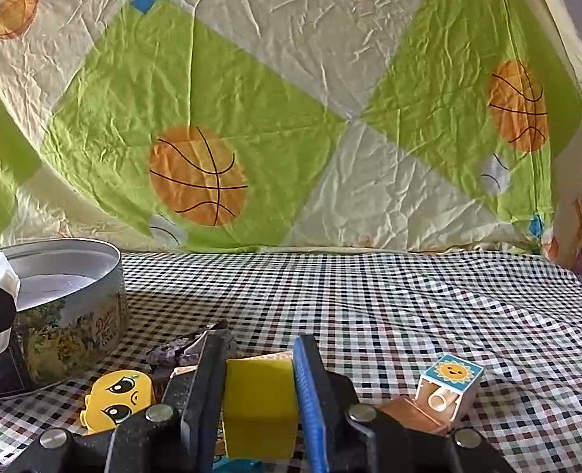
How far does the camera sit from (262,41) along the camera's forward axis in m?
0.480

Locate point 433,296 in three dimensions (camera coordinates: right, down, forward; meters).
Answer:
(0.174, 0.071, 0.401)

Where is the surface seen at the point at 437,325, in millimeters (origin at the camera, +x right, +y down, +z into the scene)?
(149, 87, 325)

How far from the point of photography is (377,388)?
234mm

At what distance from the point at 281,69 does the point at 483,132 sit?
0.341 m

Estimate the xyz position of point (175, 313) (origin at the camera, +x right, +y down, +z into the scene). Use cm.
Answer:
(-12.2, 8.2, 35.6)

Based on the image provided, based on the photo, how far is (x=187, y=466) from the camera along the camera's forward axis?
0.057 m

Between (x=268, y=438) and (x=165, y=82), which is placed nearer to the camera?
(x=268, y=438)

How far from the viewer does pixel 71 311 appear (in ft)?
0.739

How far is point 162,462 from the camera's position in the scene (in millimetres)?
57

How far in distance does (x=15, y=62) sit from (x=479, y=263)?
2.909 feet

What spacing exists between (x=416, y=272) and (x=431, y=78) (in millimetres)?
305

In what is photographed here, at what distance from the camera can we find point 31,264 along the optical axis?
0.388 m

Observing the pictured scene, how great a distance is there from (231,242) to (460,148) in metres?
0.408

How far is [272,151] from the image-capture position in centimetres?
52.0

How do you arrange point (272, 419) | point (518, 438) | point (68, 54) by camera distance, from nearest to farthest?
point (272, 419)
point (518, 438)
point (68, 54)

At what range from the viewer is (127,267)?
1.656 feet

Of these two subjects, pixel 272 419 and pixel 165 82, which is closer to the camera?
pixel 272 419

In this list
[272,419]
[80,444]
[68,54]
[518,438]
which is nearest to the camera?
[80,444]

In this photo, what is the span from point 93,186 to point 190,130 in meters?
0.202

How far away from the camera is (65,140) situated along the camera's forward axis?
0.508 m

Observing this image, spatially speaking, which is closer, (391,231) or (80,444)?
(80,444)

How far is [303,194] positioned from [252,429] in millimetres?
463
